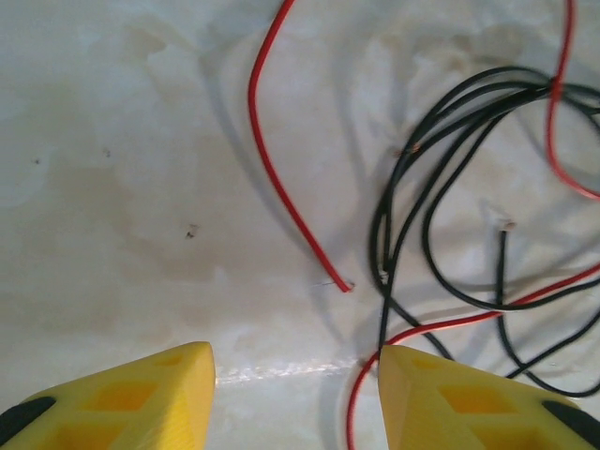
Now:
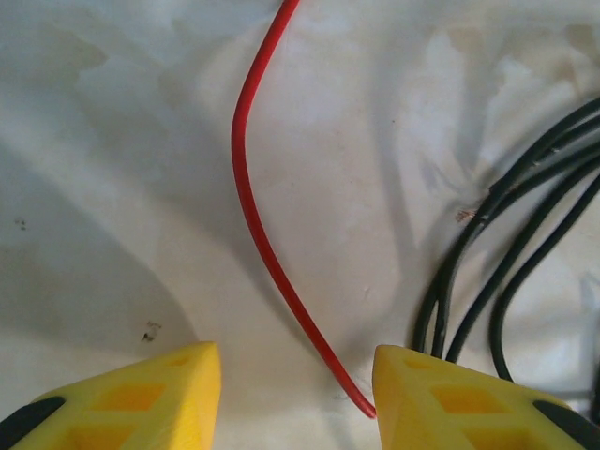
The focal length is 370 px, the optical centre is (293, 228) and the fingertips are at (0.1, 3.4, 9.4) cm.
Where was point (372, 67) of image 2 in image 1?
[333, 57]
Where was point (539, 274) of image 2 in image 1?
[449, 199]
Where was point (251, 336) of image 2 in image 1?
[260, 236]
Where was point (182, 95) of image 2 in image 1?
[213, 71]
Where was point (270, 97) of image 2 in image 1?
[269, 74]
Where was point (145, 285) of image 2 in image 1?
[188, 198]
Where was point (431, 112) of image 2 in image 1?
[372, 87]
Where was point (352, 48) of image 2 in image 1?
[319, 45]
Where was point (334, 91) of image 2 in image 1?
[309, 72]
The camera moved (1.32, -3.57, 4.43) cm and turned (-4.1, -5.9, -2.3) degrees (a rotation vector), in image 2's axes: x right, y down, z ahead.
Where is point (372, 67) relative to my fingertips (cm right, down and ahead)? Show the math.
In image 1: (333, 57)
Lens distortion: small
With the camera's turn undone = (333, 57) rotated by (4.1, 5.9, 2.3) degrees = (382, 23)
Disparity in y = 23 - 67 = -44 px
Pixels from centre = 23 - 228 = -205 px
Depth = (focal length · move down - pixels from centre · move ahead) / disparity = (370 · (-3.57) - (-205) · 4.43) / (-44) = (-1320.9 - (-908.15)) / (-44) = -412.75 / (-44) = 9.4 cm
Right of the camera = (x - centre x) · depth / focal length = (372 - 293) · 9.4 / 370 = 2.0 cm
Down from the camera = (y - centre y) · depth / focal length = (67 - 228) · 9.4 / 370 = -4.1 cm
From the fingertips = (right, down, depth) - fingertips = (2.0, -4.1, 9.4) - (0.1, 3.4, 9.4) = (1.9, -7.5, 0.0) cm
If I closed now, would that point be between the fingertips? no
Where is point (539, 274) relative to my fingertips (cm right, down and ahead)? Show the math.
In image 1: (449, 199)
Lens distortion: small
With the camera's turn undone = (449, 199) rotated by (4.1, 5.9, 2.3) degrees = (499, 177)
Disparity in y = 177 - 274 = -97 px
Pixels from centre = 177 - 228 = -51 px
Depth = (focal length · move down - pixels from centre · move ahead) / disparity = (370 · (-3.57) - (-51) · 4.43) / (-97) = (-1320.9 - (-225.93)) / (-97) = -1094.97 / (-97) = 11.3 cm
Right of the camera = (x - centre x) · depth / focal length = (539 - 293) · 11.3 / 370 = 7.5 cm
Down from the camera = (y - centre y) · depth / focal length = (274 - 228) · 11.3 / 370 = 1.4 cm
From the fingertips = (right, down, depth) - fingertips = (7.5, 1.4, 11.3) - (0.1, 3.4, 9.4) = (7.4, -2.0, 1.9) cm
If I closed now, would that point be between the fingertips? no
